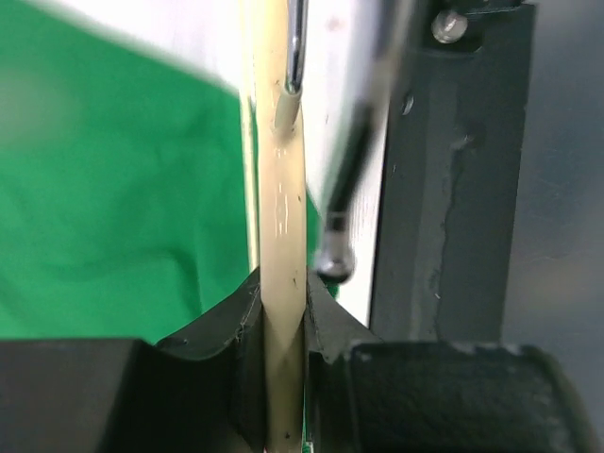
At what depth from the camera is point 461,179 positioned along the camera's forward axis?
35.6cm

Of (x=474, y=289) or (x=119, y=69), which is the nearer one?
(x=119, y=69)

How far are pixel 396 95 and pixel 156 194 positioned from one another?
0.24 meters

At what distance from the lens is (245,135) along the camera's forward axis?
331 mm

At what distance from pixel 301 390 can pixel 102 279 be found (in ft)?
0.93

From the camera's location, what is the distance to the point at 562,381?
0.03 metres

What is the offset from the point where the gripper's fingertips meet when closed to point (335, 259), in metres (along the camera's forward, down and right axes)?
(0.199, 0.009, 0.038)

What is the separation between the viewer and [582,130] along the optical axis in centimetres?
36.5

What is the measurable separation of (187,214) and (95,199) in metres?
0.08

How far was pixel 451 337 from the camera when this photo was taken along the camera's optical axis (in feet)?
1.19

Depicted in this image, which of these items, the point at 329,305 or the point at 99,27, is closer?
the point at 329,305

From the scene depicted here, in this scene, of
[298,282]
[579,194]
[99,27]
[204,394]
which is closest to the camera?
[204,394]

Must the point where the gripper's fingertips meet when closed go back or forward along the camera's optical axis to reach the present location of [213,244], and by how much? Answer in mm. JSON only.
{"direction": "forward", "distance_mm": 186}

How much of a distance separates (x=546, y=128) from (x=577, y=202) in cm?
8.0

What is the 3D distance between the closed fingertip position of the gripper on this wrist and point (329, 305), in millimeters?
51

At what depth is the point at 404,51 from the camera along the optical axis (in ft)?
1.14

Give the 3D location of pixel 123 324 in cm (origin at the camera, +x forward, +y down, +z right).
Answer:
(32.8, 8.3, -15.7)

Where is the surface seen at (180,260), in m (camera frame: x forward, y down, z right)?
(0.333, 0.026, -0.107)

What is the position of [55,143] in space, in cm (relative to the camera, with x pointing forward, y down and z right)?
(32.0, -7.6, -21.4)

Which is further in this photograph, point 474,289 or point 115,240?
point 474,289

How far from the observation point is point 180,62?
1.076 ft

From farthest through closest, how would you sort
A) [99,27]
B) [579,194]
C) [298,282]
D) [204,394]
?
[579,194], [99,27], [298,282], [204,394]

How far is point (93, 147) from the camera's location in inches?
12.67

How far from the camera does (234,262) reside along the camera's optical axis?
0.34 meters

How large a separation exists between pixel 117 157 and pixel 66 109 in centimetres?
6.0

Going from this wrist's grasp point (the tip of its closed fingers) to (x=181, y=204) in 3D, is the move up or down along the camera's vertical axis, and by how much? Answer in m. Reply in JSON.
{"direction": "up", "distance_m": 0.041}

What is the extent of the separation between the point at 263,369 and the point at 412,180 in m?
0.28
